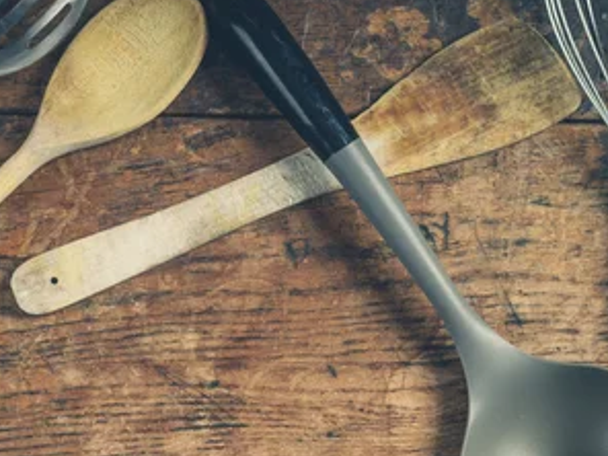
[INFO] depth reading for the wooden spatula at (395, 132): 82 cm
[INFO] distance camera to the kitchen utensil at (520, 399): 80 cm
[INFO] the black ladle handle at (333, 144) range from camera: 79 cm
